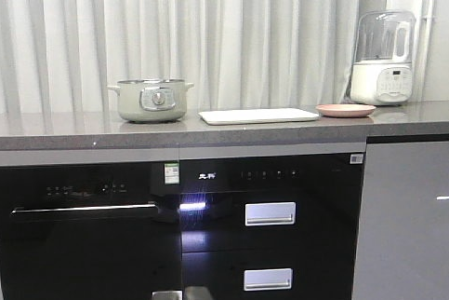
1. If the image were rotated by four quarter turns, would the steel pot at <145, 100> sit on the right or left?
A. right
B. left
B.
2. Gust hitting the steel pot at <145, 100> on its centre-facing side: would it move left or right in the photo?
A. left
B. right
A.
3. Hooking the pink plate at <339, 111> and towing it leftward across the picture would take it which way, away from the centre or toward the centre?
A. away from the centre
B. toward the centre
B.
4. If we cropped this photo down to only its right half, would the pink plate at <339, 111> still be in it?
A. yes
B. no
A.
